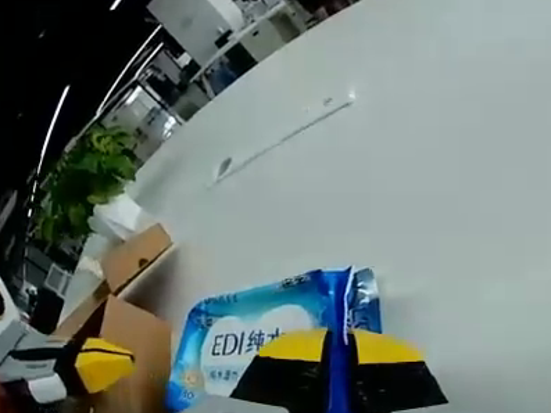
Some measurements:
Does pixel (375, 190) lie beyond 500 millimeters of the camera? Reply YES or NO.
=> NO.
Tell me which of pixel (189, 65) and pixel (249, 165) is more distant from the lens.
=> Pixel (189, 65).
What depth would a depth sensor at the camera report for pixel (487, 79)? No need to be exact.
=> Approximately 209 millimeters.
